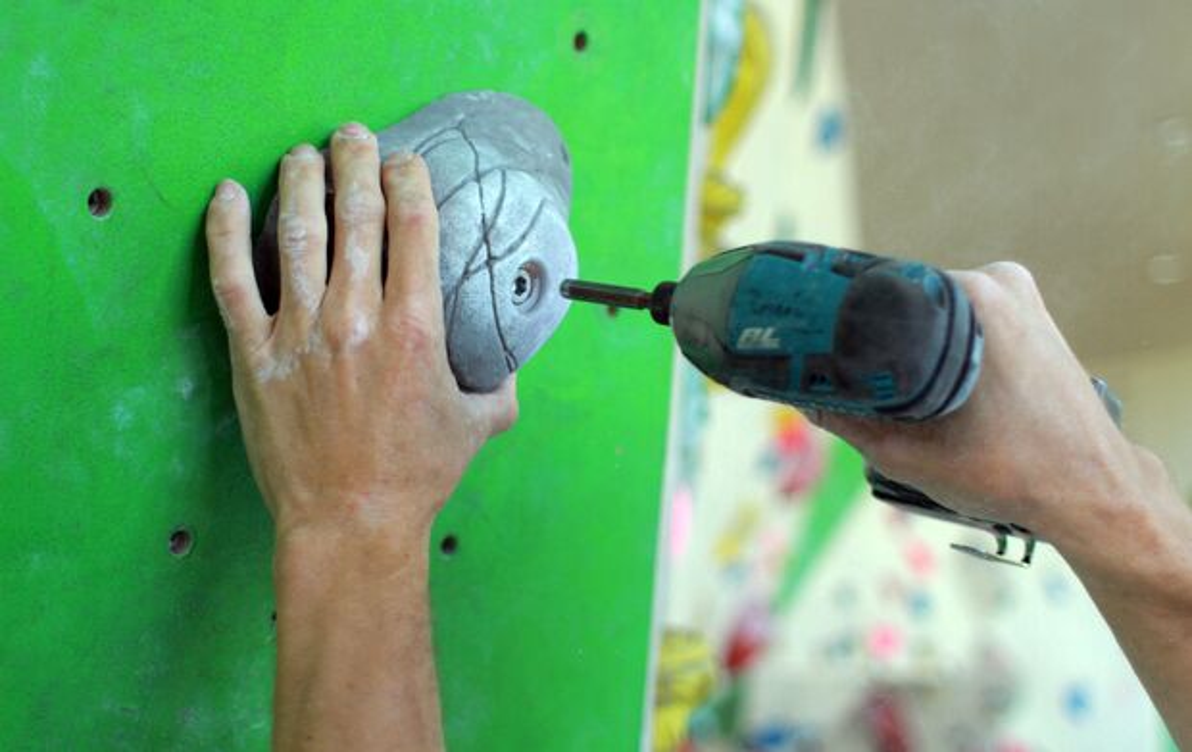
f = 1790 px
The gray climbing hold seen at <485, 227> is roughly 13.2 centimetres across.
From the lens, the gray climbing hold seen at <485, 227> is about 78.0 centimetres away.
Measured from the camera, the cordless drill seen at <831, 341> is 65.2 centimetres away.
